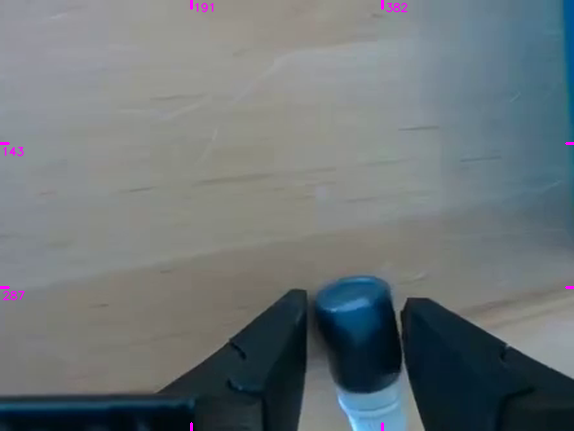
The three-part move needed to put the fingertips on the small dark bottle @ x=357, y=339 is 0.1 cm to the left, 0.4 cm down and 0.7 cm back.
